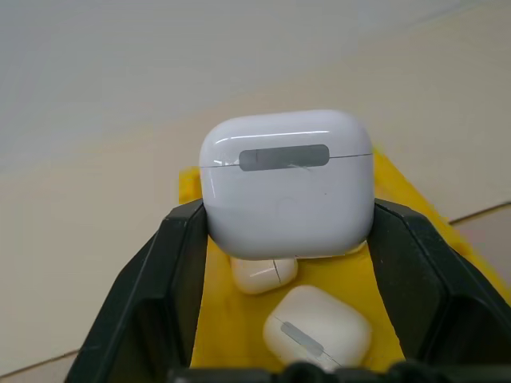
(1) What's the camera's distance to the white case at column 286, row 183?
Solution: Looks like 8.5 centimeters.
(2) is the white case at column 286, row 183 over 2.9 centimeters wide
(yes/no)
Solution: yes
